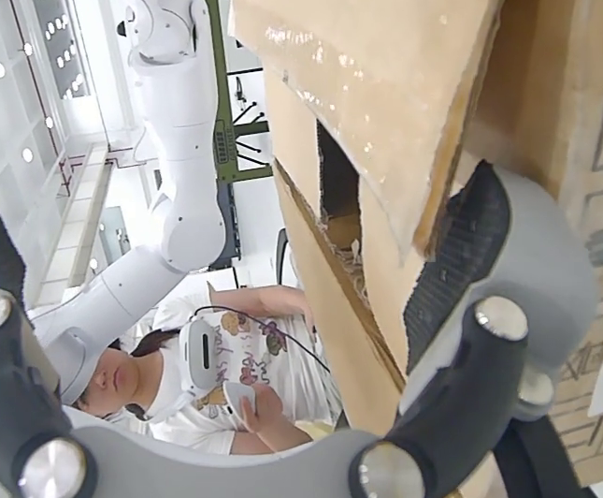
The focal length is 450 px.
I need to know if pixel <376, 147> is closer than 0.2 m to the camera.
Yes.
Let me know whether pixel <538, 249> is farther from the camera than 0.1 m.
No.
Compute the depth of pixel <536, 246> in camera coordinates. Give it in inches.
Pixel <536, 246> sits about 3.3 in away.
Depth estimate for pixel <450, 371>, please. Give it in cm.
Roughly 7.6 cm from the viewpoint.
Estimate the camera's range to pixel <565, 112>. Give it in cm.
That's 8.2 cm.
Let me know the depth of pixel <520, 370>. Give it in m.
I'd say 0.077 m.
